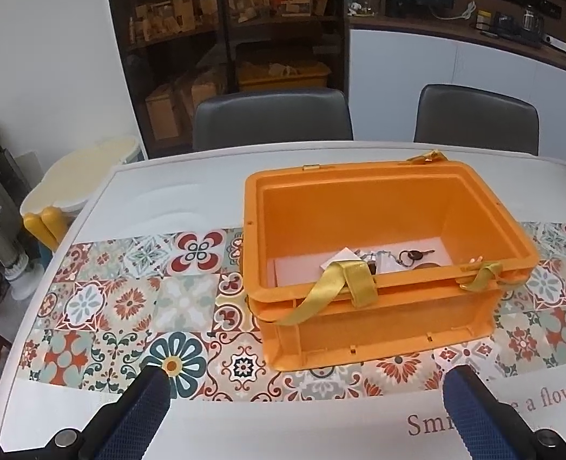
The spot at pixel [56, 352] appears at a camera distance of 39.2 cm.
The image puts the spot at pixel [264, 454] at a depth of 28.3 cm.
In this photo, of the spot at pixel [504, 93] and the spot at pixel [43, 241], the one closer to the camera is the spot at pixel [504, 93].
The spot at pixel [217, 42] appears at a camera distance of 118.6 cm.
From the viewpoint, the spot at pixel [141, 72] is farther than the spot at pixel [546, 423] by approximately 93.6 cm.
